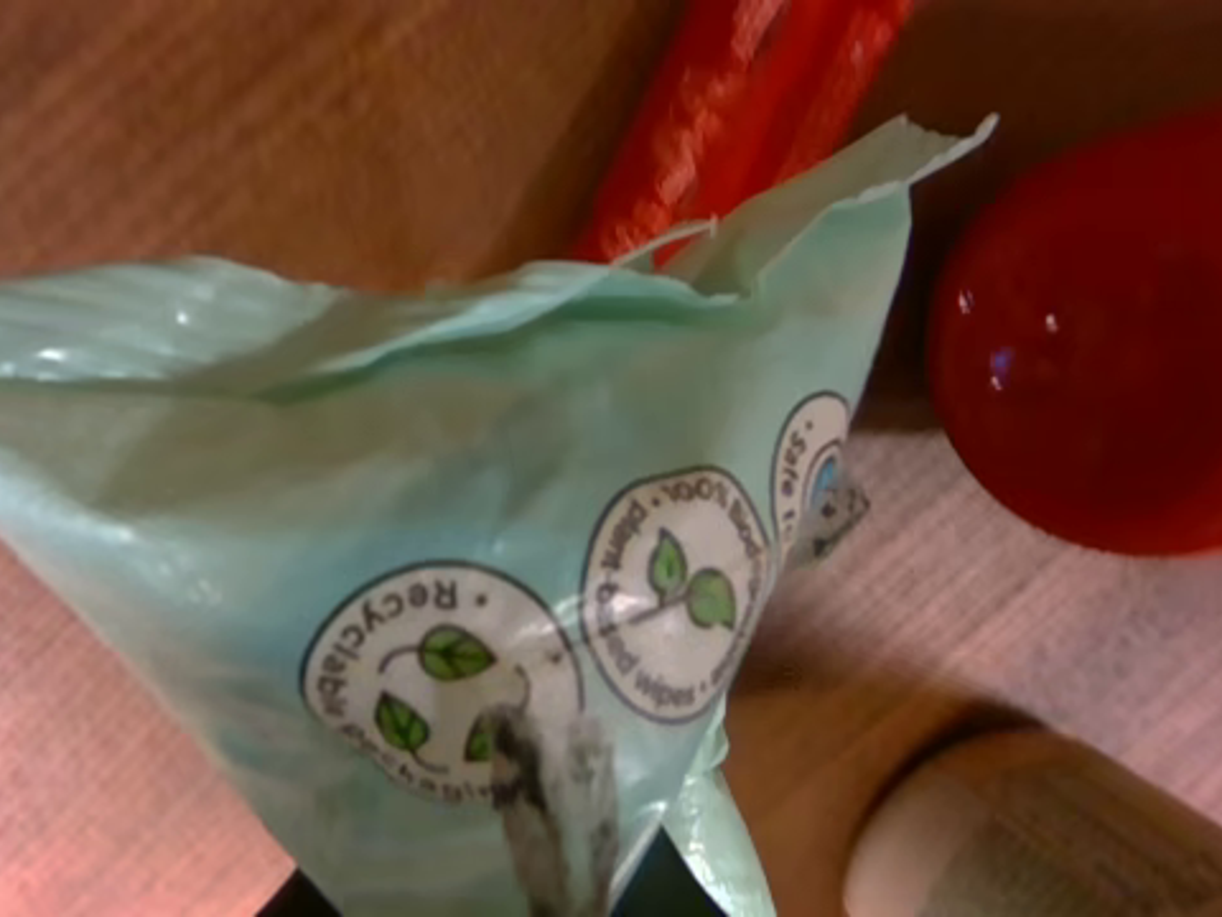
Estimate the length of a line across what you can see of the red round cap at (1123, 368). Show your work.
Actual size ~ 6.1 cm
Edge pixels: (1123, 136), (1123, 554)
Size in pixels = 554 - 136 = 418 px
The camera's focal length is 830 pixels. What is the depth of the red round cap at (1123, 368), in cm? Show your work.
Distance from the camera = focal length * actual size / size in pixels = 830 * 6.1 / 418 = 12.1 cm
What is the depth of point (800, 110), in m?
0.13
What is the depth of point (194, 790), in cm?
13.6
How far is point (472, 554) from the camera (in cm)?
6.4
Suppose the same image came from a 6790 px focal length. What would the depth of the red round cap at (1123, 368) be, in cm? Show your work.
Distance from the camera = focal length * actual size / size in pixels = 6790 * 6.1 / 418 = 99.1 cm
